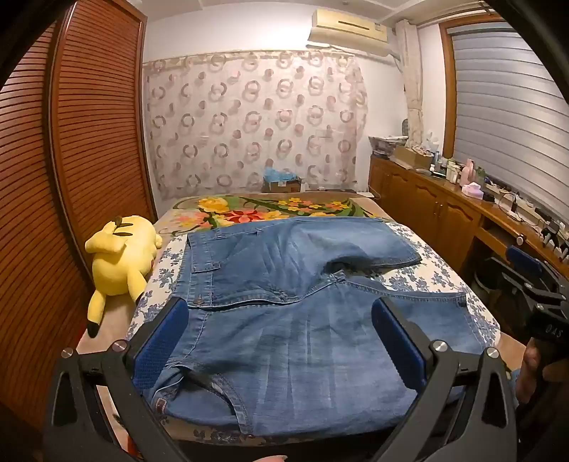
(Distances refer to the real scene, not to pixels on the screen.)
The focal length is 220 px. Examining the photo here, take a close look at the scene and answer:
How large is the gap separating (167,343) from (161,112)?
2195 mm

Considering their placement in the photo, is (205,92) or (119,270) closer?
(119,270)

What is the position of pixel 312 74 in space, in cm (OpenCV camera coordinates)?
(31.3, -151.3, 159.1)

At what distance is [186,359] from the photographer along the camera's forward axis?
22.3 cm

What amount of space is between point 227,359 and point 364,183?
7.736 ft

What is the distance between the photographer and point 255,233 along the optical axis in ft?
1.624

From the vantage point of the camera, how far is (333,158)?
6.669 ft

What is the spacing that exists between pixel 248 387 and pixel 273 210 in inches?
43.44

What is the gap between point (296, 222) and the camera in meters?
0.531

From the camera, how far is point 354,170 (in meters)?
2.109

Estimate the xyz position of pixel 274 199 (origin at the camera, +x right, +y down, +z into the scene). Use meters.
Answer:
(-0.024, -0.248, 1.395)

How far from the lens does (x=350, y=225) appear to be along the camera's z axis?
1.752 feet

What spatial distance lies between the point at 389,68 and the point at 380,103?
0.463 metres

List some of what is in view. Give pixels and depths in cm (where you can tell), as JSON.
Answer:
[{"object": "blue-flowered white sheet", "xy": [427, 270], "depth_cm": 38.9}, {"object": "slatted wardrobe", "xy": [71, 160]}, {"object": "cluttered wooden cabinet", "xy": [445, 199], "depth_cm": 116.5}, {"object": "yellow plush toy", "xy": [121, 256], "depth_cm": 52.7}, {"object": "bright floral blanket", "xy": [270, 210], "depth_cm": 125.5}]

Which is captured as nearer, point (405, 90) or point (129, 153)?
point (129, 153)

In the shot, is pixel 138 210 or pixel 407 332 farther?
pixel 138 210

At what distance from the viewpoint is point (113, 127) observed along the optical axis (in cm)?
68.9

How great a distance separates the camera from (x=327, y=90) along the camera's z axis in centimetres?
168.2
